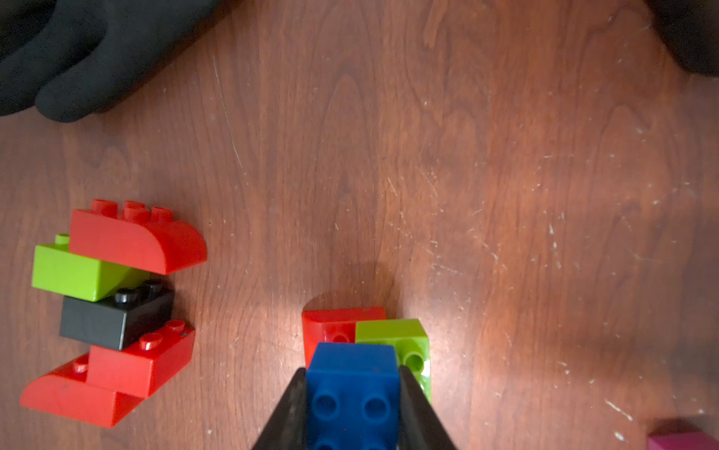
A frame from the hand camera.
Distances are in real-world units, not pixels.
Q: How much distance lies between the spot at <348, 310> and the spot at <251, 204>, point to point? Tell me briefly.
A: Roughly 0.080 m in a straight line.
Q: If you measured from the camera, would the blue brick at <352, 393> or the spot at <348, 310> be closer? Tell me briefly.
A: The blue brick at <352, 393> is closer.
Q: What is the distance between the camera and the spot at <197, 269>? Tell me briefly.
A: Its depth is about 0.151 m.
Q: Distance between the spot at <197, 269> and the blue brick at <352, 393> please
Tell me briefly.
A: I'd say 0.121 m.
Q: What's the depth of the spot at <487, 376> in this frame? Tell me briefly.
A: Maybe 0.150 m.
Q: Distance from the spot at <418, 206> to the spot at <594, 155>? Tell me briefly.
A: roughly 0.100 m
Q: Which of the spot at <594, 155> and the spot at <120, 18> is the camera farther from? Tell me briefly.
A: That's the spot at <594, 155>.
Q: How far is the spot at <251, 204> from me, looking through this camera? Tell me briefly.
A: About 0.147 m.
